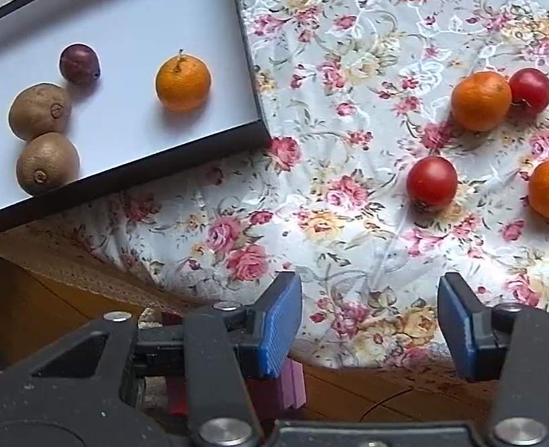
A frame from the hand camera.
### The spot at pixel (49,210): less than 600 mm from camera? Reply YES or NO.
YES.

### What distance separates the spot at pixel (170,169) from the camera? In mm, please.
362

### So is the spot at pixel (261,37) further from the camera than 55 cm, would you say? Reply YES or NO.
NO.

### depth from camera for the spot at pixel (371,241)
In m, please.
0.309

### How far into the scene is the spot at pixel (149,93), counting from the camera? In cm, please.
39.0

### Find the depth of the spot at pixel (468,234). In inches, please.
12.3

